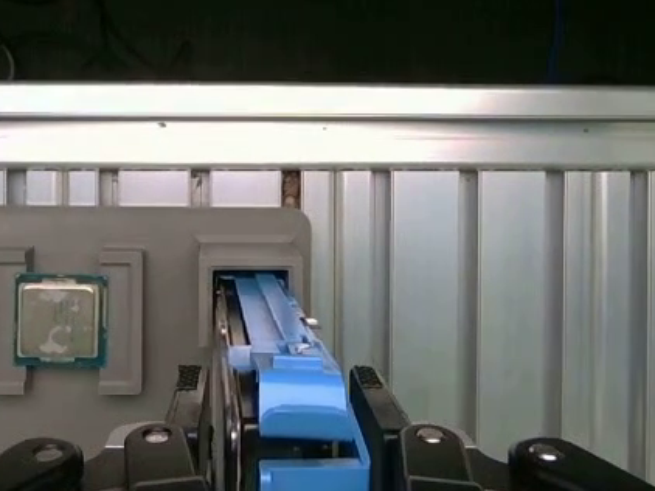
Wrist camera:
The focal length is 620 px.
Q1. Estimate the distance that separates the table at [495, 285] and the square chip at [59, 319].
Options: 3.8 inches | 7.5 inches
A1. 7.5 inches

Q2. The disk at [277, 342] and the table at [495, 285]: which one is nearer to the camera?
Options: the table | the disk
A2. the disk

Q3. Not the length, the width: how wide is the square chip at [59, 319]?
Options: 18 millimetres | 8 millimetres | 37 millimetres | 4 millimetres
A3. 37 millimetres

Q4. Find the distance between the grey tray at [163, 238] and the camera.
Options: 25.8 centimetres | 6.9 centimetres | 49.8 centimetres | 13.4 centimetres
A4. 25.8 centimetres

